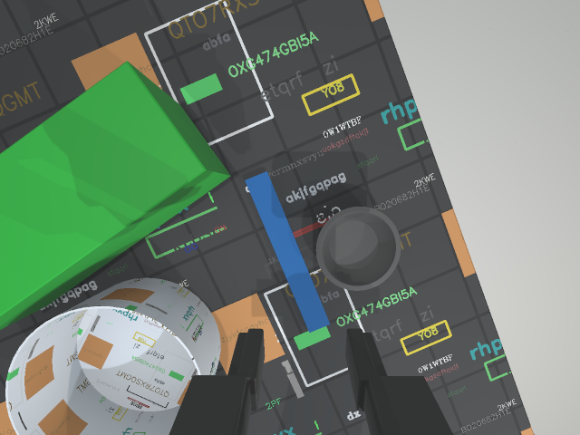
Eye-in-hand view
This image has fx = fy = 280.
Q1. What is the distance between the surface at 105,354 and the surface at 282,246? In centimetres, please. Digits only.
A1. 16

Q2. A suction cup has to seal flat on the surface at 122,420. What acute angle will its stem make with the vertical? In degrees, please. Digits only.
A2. 88

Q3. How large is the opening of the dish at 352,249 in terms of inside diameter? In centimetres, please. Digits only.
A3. 5

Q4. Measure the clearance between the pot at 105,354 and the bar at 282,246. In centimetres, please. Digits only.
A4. 7

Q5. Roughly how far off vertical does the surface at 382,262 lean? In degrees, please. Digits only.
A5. 32

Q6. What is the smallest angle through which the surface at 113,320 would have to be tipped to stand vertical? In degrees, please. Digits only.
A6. 90

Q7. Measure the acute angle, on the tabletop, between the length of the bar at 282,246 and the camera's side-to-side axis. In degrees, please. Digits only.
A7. 68

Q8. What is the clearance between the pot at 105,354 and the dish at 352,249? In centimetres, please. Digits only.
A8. 9

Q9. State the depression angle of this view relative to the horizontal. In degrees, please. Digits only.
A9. 83

